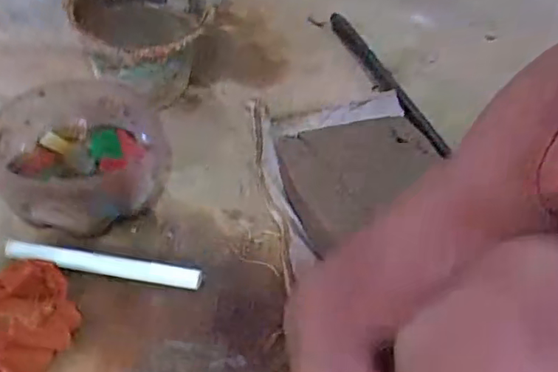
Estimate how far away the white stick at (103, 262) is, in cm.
75.1
